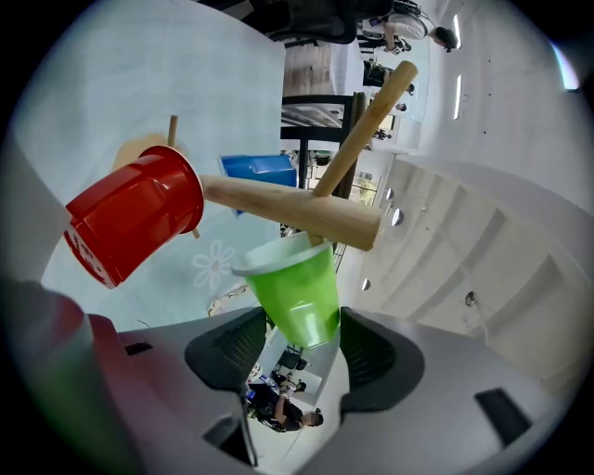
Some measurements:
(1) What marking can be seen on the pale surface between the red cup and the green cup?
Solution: There is a white outline of a flower on it.
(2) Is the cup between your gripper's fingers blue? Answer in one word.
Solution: No
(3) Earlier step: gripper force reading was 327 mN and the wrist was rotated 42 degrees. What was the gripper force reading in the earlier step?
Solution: 327 mN
(4) Is pixel x=268, y=281 or is pixel x=293, y=109 the farther one from the camera?
Solution: pixel x=293, y=109
(5) Depth to pixel x=197, y=273, please.
Solution: around 12.6 inches
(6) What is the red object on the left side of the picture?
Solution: It is a red cup tipped on its side.
